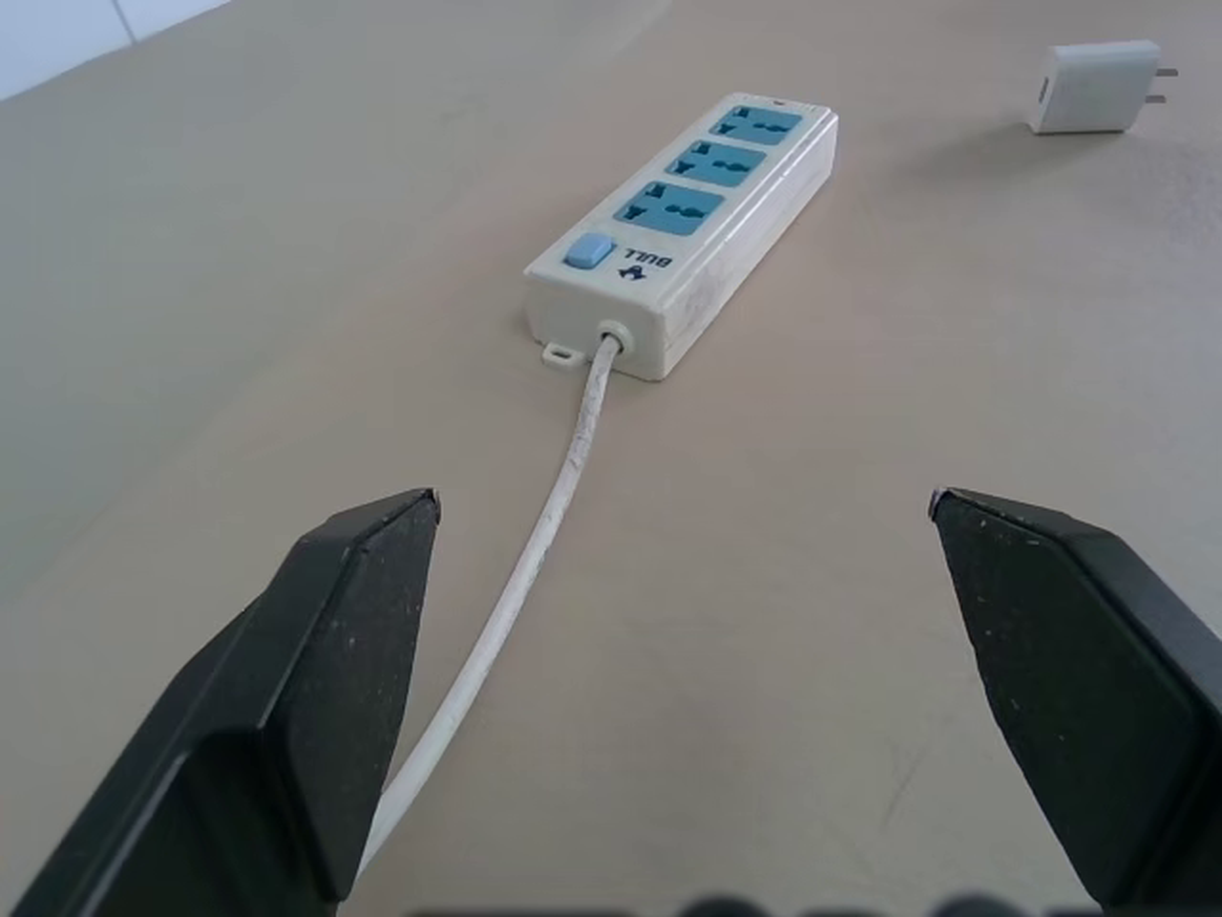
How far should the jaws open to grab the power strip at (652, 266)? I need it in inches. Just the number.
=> 2.4
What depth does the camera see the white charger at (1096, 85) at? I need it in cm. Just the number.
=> 33.7
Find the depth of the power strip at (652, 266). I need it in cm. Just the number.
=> 24.9
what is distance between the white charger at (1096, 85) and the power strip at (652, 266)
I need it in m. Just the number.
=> 0.249
